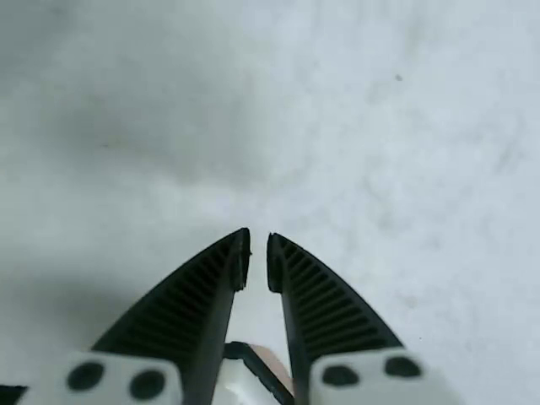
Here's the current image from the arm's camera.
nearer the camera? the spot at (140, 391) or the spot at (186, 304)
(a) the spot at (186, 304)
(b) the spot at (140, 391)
(b)
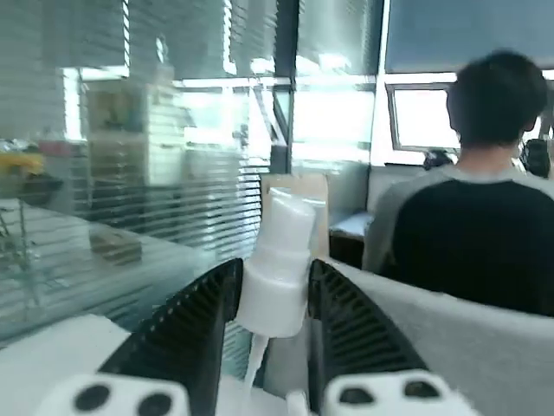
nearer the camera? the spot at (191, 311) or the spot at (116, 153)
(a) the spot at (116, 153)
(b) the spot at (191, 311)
(b)
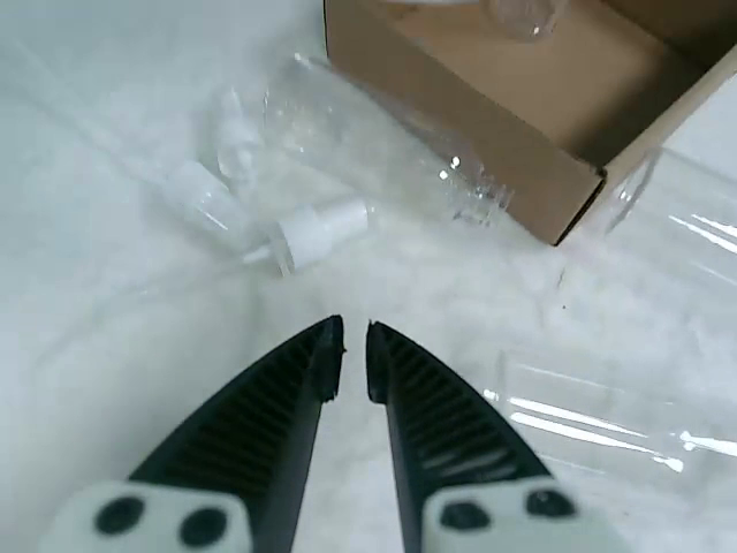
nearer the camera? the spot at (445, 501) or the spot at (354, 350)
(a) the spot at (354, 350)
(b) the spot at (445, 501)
(b)
